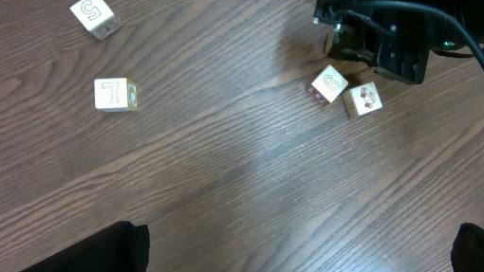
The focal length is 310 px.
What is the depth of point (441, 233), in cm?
37.2
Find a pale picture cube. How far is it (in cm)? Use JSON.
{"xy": [115, 92], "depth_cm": 30.1}
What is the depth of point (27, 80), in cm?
32.0
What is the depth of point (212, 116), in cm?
34.3
